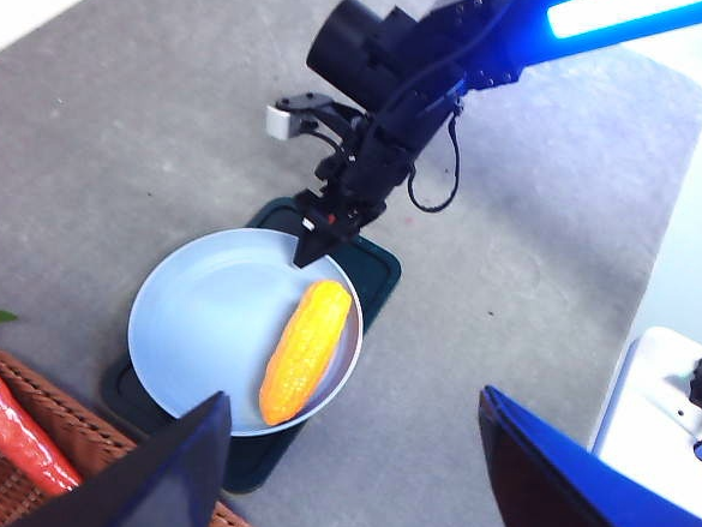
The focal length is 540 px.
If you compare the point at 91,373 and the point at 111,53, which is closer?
the point at 91,373

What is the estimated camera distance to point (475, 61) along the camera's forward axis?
35.3 cm

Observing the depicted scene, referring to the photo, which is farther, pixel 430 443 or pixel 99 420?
pixel 430 443

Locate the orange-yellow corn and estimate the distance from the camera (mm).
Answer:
(309,351), 466 mm

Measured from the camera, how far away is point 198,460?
0.333 feet

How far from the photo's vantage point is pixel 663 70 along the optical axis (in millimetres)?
801

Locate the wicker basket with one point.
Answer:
(12,490)

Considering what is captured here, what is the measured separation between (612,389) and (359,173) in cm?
32.9

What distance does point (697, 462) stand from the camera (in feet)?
1.597

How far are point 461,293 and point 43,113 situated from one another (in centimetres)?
51.5

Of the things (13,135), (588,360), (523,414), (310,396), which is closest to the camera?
(523,414)

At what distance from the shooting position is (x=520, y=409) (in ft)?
0.352

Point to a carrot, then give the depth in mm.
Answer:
[12, 430], 392 mm

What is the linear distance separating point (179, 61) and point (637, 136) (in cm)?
60.3

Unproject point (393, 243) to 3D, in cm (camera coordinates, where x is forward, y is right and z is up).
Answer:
(58.9, 4.6, 2.2)

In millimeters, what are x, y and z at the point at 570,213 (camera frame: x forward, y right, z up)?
(636, 256, 59)

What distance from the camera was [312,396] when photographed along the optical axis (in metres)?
0.472

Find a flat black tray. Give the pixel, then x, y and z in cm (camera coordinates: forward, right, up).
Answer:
(378, 267), at (56.6, 2.9, -0.4)

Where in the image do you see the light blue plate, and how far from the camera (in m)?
[205,322], 0.514 m

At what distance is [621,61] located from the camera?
0.802 metres

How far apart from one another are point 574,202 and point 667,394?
23.8 centimetres

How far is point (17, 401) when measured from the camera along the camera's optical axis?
0.410 meters
